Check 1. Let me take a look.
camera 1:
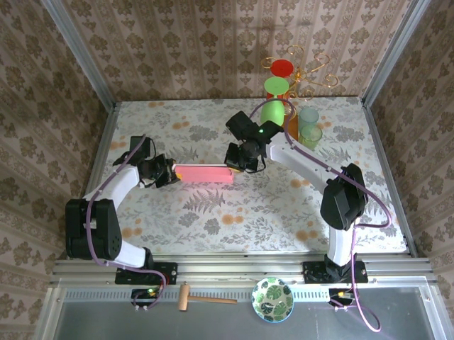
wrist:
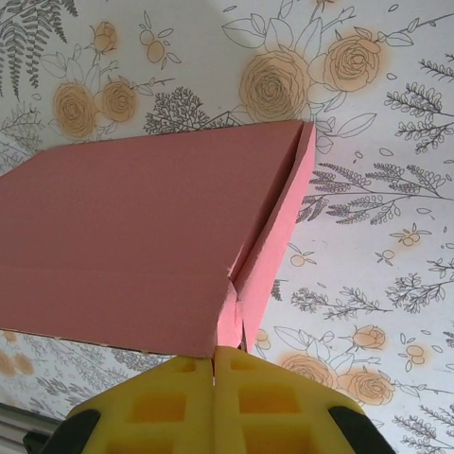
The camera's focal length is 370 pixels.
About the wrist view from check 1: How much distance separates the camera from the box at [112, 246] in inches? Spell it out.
five inches
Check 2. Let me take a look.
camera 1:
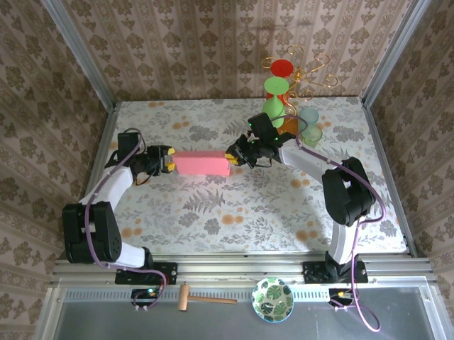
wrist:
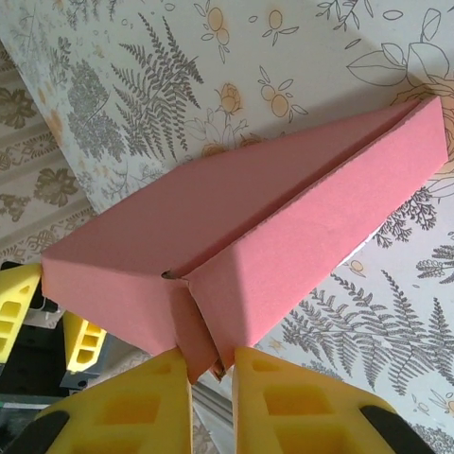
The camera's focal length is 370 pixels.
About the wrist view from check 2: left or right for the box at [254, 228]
right
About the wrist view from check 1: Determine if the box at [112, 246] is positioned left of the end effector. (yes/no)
yes
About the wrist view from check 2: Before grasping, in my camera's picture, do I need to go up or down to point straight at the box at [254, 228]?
up
